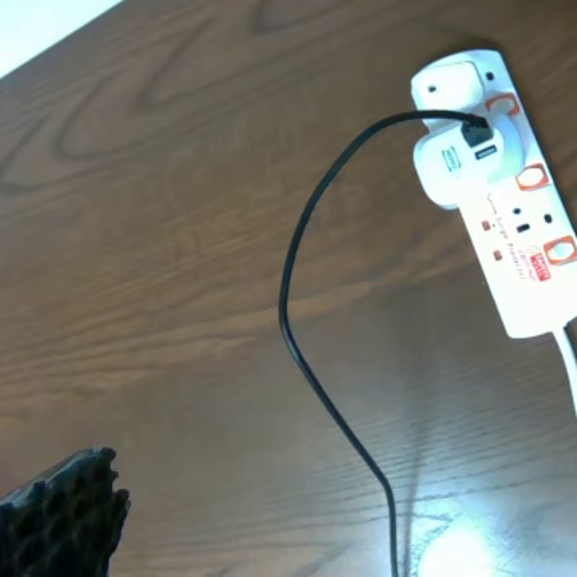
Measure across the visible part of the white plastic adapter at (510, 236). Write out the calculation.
Real span ≈ 20.5 cm
Endpoints: (439, 61), (549, 331)
Span in the image = √((549 - 439)² + (331 - 61)²) = 292 px
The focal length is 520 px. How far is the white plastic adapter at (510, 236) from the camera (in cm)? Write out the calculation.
Distance from the camera = focal length · real span / span in the image = 520 · 20.5 / 292 = 36.5 cm
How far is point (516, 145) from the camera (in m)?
0.329
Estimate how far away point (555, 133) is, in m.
0.374
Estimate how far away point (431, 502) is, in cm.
39.7
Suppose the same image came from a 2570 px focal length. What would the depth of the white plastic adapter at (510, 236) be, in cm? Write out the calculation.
Distance from the camera = focal length · real span / span in the image = 2570 · 20.5 / 292 = 180.4 cm
